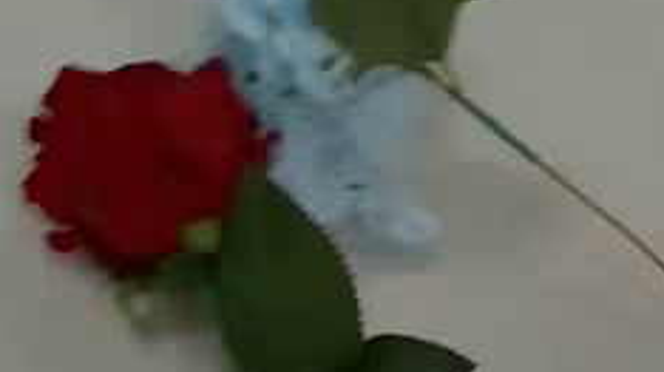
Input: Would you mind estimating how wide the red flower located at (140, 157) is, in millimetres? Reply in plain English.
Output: For the red flower located at (140, 157), the width is 67 millimetres.
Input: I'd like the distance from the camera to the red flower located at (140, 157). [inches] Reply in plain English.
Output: The camera is separated from the red flower located at (140, 157) by 13.1 inches.
